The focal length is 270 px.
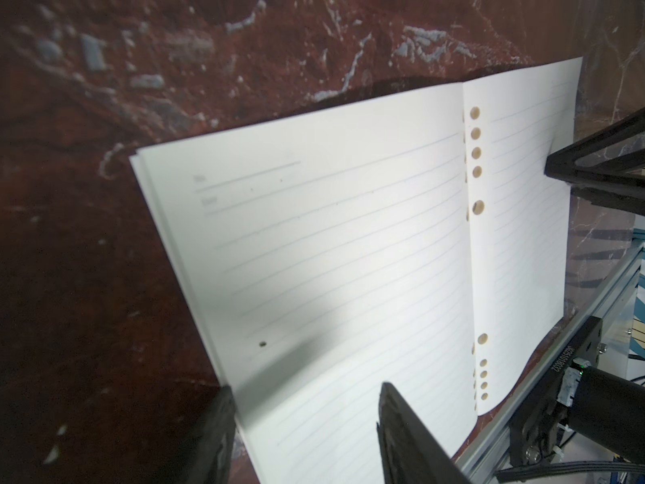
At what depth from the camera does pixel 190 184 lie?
7.8 cm

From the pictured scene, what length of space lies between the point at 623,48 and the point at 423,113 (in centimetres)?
29.9

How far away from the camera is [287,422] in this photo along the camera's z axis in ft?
0.365

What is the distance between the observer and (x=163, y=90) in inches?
2.80

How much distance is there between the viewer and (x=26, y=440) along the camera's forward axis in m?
0.065

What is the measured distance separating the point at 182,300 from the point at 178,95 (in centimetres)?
5.6

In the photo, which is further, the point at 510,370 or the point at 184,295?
the point at 510,370

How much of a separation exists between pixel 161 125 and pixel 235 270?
1.80 inches

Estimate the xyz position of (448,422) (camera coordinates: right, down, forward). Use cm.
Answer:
(8.3, 11.2, 18.5)

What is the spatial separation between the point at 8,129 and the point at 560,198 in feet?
1.043

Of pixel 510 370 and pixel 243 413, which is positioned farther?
pixel 510 370

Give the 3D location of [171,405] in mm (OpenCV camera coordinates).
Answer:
(-49, 50, 85)

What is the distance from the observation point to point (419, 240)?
0.447 ft

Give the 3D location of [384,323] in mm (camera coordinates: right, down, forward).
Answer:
(29, 37, 132)

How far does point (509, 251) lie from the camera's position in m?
0.194

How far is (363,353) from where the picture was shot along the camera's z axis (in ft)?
0.422

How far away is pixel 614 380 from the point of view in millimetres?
274

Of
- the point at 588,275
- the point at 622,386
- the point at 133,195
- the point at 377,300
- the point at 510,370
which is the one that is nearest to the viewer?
the point at 133,195

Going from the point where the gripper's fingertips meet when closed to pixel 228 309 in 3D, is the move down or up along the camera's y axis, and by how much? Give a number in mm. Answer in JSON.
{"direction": "up", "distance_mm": 29}

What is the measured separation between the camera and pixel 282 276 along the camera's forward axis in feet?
0.327

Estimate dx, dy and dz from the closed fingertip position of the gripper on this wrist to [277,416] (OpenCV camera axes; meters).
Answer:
(-0.012, 0.016, 0.013)

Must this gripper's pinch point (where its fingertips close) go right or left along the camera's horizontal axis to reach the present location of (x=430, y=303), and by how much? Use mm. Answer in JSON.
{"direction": "right", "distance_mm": 63}

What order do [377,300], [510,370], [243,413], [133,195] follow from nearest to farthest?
1. [133,195]
2. [243,413]
3. [377,300]
4. [510,370]

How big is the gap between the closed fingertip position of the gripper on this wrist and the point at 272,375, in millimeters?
16

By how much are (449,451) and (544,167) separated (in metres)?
0.201

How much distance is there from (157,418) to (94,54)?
97mm

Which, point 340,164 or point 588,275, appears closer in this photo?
point 340,164
